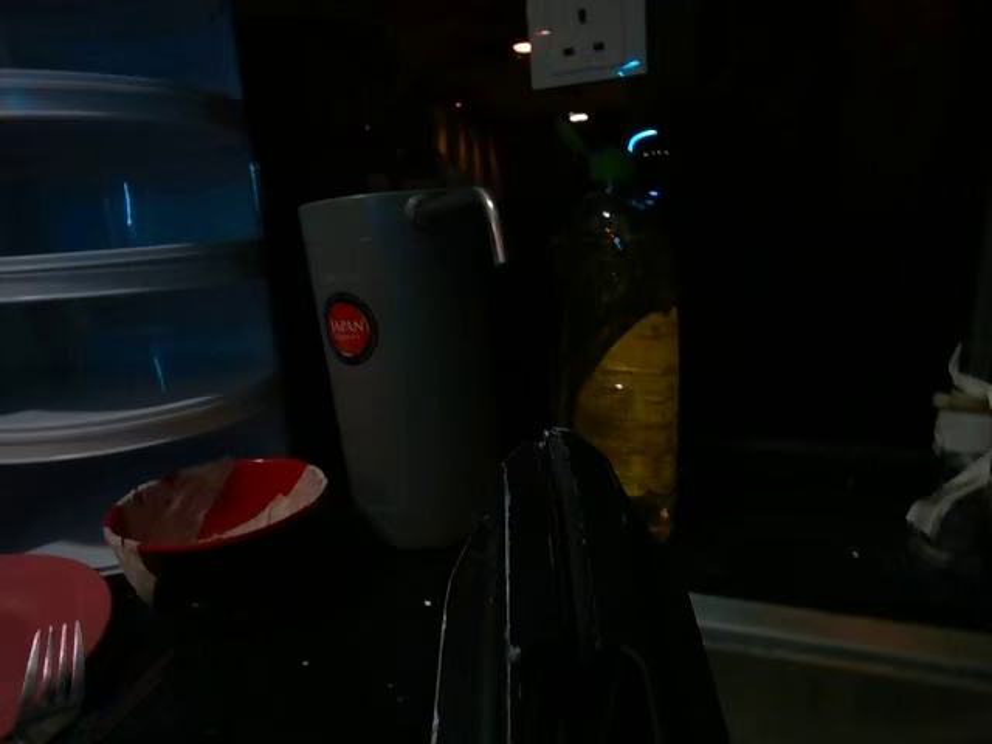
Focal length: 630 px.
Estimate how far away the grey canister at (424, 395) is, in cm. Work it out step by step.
True size ≈ 24.3 cm
Opposite edges: (396, 191), (446, 545)
Size in the image = √((446 - 396)² + (545 - 191)²) = 358 px
Depth = focal length · true size / size in the image = 630 · 24.3 / 358 = 42.8 cm
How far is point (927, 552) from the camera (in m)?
0.399
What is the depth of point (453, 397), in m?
0.428
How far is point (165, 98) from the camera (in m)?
0.416
